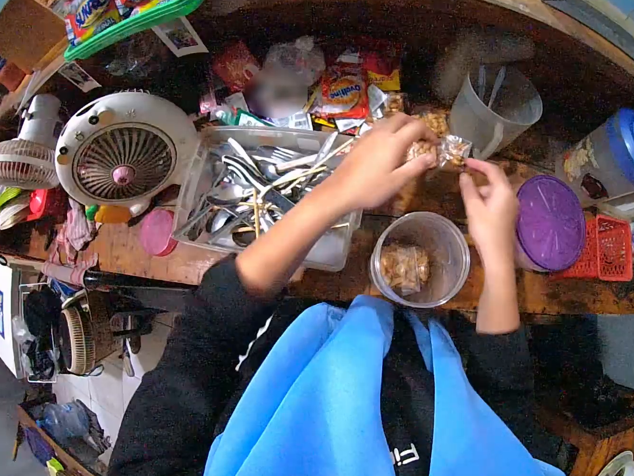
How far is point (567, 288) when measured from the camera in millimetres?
399

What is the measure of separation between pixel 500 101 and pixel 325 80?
0.961 ft

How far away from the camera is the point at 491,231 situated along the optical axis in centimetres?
28.2

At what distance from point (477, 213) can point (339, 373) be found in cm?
22.5

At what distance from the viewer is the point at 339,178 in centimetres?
28.7

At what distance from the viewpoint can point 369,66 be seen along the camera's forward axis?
45.2cm

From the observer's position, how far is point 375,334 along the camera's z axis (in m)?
0.28

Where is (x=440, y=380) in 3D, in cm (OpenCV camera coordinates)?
(11.8, 13.9, 24.2)

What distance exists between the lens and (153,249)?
0.52 meters

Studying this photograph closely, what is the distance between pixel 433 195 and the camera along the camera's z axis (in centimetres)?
46.5

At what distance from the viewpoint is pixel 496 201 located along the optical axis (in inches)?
11.13

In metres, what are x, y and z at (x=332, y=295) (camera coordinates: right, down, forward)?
(0.025, 0.093, 0.465)

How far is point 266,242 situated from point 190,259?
288mm

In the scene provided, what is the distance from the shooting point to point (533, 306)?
1.364ft

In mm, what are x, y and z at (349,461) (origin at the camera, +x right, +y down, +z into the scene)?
(17, 150, 155)
